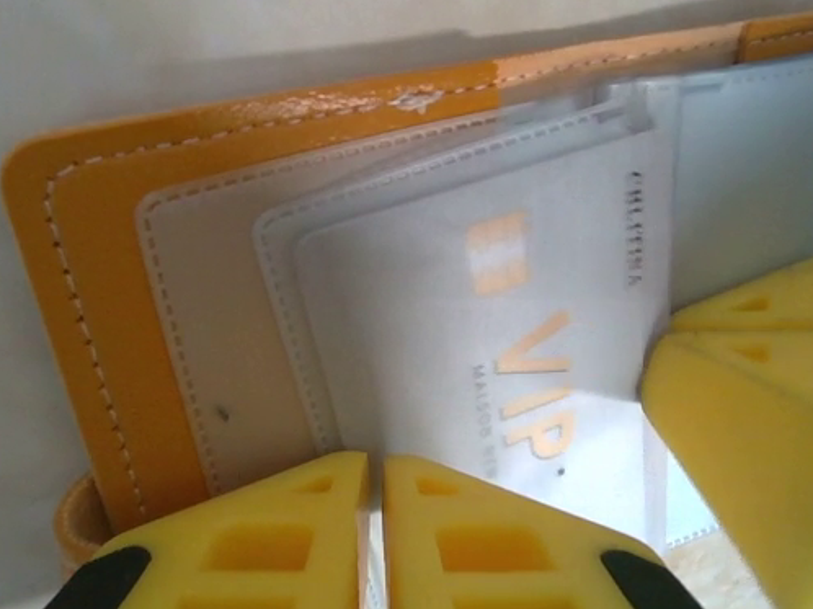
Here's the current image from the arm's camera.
How far are you from the card holder at pixel [85, 275]? Measure from the fingertips. -> 5.1 centimeters
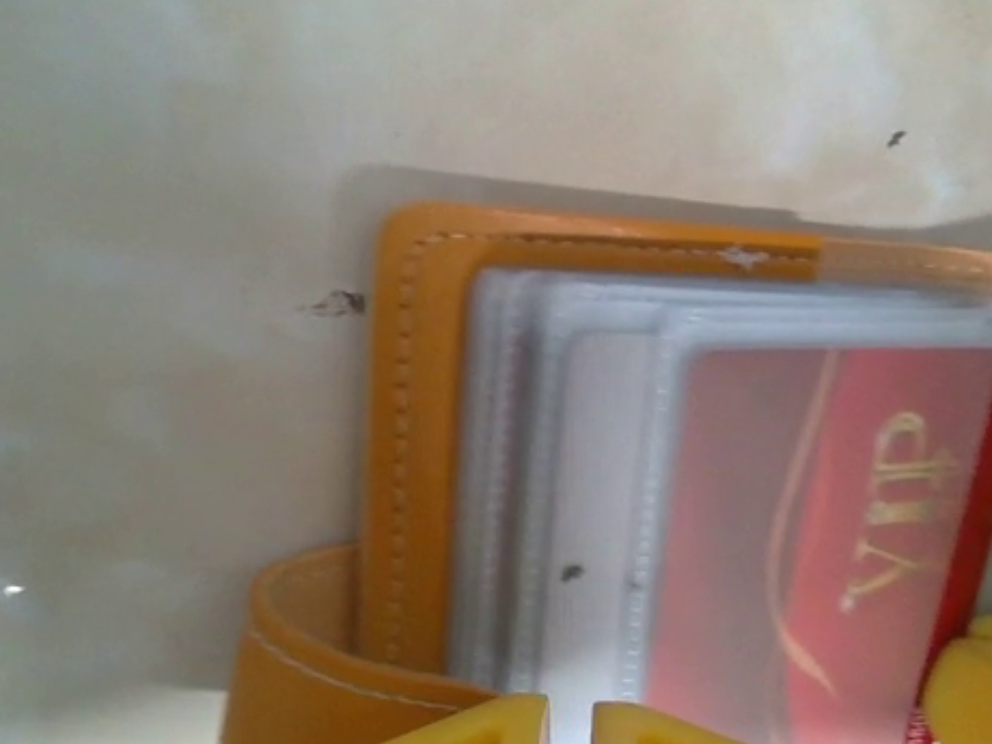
How far are you from the red VIP card at pixel [816, 529]? Measure from the fingertips. -> 4.2 centimeters
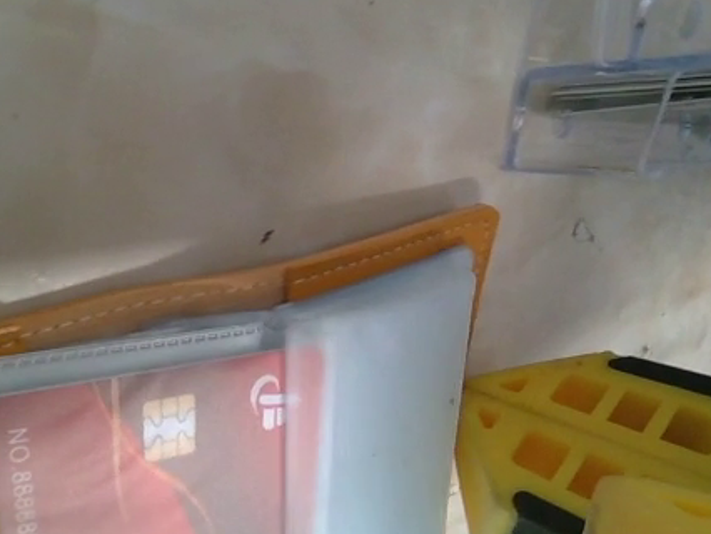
How far are you from the paler sleeve at pixel [374, 443]? Measure from the fingertips. -> 3.7 centimeters
